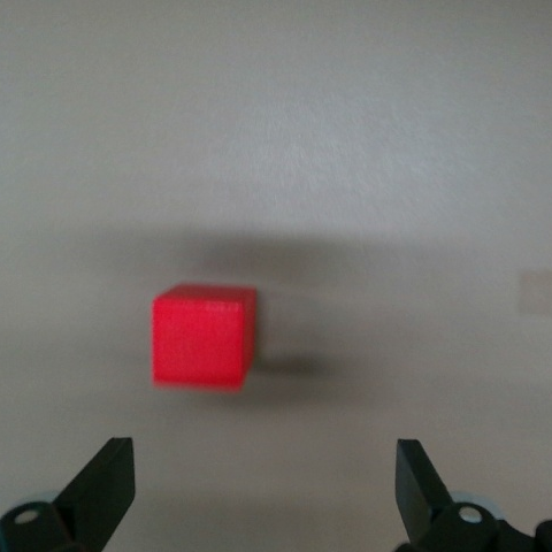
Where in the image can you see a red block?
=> (201, 336)
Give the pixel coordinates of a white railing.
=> Not in this picture.
